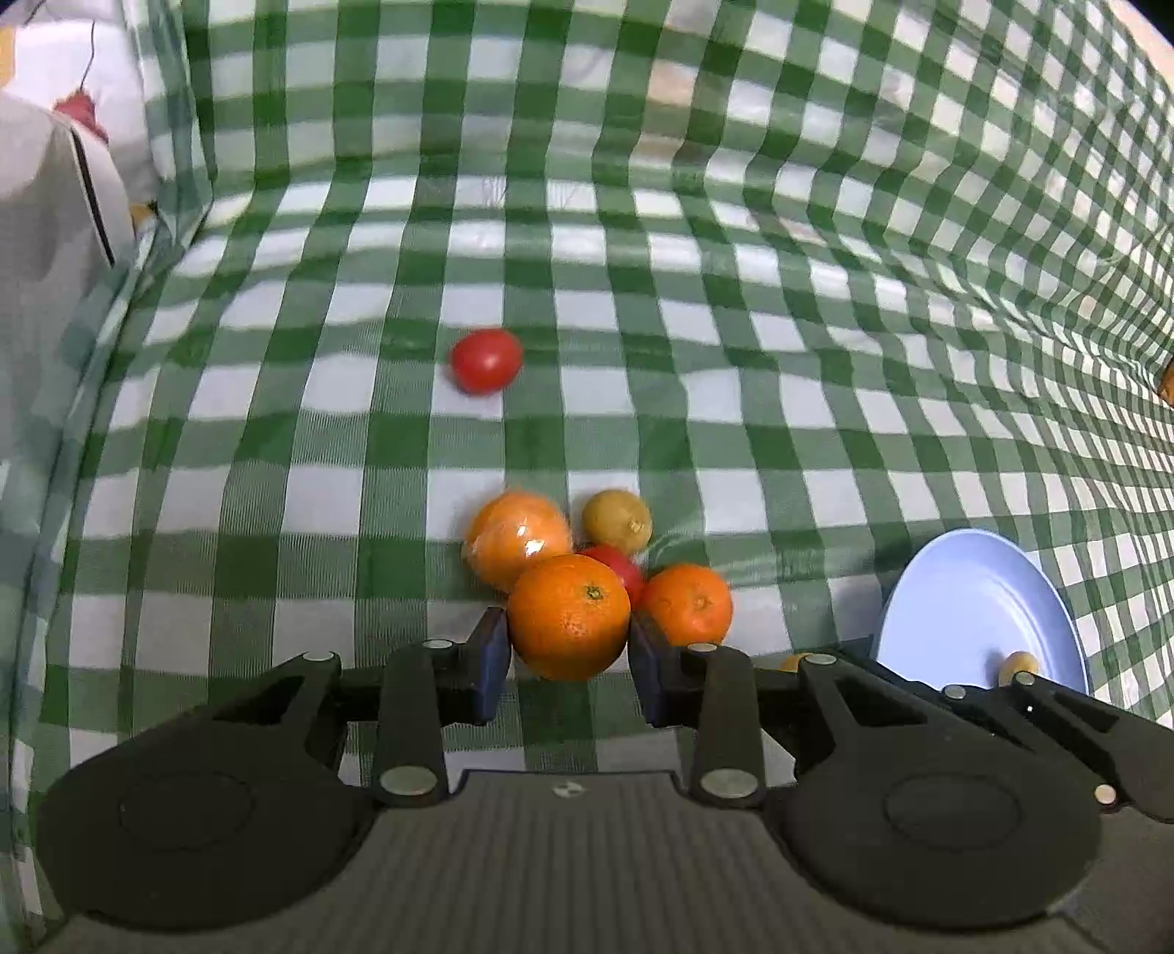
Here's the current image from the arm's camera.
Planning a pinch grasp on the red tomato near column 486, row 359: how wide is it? 1.2 in
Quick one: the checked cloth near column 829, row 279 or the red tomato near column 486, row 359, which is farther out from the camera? the checked cloth
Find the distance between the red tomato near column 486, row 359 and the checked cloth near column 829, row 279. 9.2 in
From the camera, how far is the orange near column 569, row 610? 5.1 in
